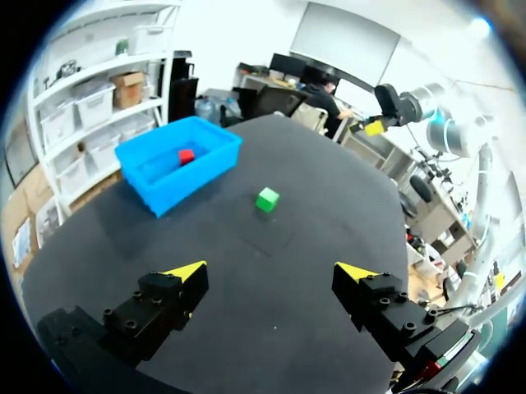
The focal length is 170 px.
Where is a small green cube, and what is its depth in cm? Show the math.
Position in the image: (267, 199)
Opposite edges: (261, 208), (273, 190)
Size in pixels = √((273 − 261)² + (208 − 190)²) = 22 px
Actual size ≈ 4.0 cm
Depth = focal length × actual size / size in pixels = 170 × 4.0 / 22 = 30.9 cm
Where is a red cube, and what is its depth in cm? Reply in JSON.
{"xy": [186, 156], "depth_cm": 32.2}
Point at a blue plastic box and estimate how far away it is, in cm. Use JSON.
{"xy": [149, 158], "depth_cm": 31.4}
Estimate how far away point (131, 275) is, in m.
0.165
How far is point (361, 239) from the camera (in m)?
0.355
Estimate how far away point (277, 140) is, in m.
0.564
